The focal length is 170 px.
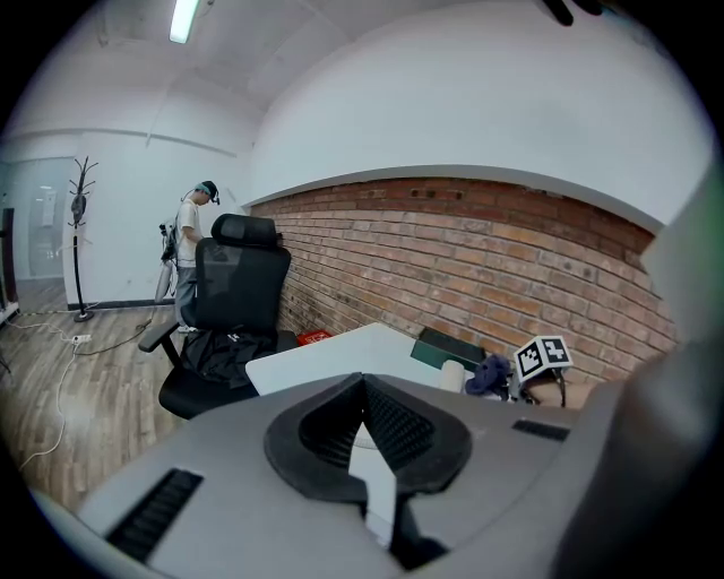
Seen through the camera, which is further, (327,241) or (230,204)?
(230,204)

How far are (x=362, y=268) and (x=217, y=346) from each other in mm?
856

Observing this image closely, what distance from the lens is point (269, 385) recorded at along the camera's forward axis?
32.5 cm

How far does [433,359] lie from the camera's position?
1.714 ft

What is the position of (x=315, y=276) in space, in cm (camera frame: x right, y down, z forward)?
(-31.6, -8.7, 114.4)

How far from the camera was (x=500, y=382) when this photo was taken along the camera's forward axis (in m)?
0.30

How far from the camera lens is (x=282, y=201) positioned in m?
1.47

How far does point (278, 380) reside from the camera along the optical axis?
347 mm

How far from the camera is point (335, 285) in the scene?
102.1 cm

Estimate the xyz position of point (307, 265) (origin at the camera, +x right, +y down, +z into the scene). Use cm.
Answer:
(-39.2, -17.5, 120.1)

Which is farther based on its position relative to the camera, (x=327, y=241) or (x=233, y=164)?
(x=233, y=164)

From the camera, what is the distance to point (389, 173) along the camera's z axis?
674 mm

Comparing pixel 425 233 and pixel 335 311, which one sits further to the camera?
pixel 335 311

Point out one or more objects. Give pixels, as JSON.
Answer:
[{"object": "distant person", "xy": [194, 239]}]

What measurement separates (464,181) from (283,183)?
127.4 cm

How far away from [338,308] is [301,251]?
0.56 m

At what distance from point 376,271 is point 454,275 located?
367 millimetres

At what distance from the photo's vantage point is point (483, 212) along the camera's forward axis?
53.6cm
